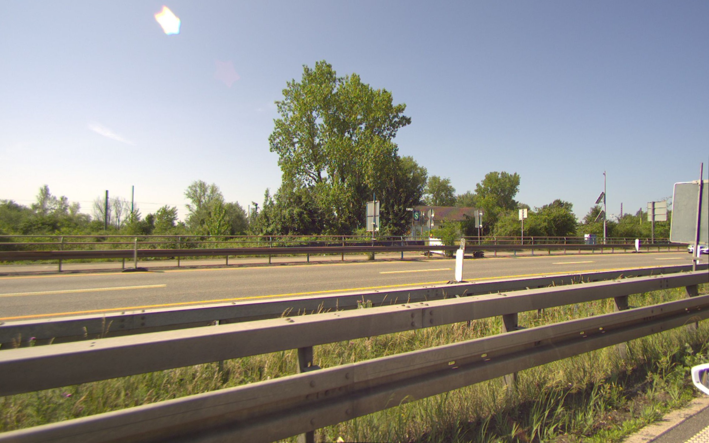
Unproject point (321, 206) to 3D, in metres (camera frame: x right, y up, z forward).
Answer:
(-2.68, 1.25, 27.11)

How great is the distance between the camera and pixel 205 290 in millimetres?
10067

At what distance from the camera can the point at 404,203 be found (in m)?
28.6

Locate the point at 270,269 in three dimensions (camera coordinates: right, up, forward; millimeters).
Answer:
(-3426, -1739, 14434)

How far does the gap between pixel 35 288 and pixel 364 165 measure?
24.0m

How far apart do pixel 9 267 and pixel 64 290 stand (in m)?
6.34

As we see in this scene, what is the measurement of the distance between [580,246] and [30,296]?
127ft

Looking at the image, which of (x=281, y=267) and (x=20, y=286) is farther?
(x=281, y=267)

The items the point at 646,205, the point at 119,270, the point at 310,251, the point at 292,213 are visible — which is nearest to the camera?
the point at 119,270

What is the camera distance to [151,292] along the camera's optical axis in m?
9.70

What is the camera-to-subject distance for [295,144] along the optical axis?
140 ft

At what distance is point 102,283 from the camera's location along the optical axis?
10804 mm

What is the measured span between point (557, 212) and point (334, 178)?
21773 mm

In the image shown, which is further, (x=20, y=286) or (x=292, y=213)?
(x=292, y=213)

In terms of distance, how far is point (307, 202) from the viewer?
27104mm

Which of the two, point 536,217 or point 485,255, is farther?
point 536,217

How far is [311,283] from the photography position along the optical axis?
11.3 meters

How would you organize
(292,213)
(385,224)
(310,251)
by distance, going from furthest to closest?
(385,224)
(292,213)
(310,251)

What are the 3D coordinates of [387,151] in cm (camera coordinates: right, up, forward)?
(219, 512, 2653)

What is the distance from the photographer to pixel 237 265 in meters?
15.3

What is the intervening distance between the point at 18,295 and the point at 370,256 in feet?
48.0

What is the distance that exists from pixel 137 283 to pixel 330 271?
6.54 meters

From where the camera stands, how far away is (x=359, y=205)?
3060cm
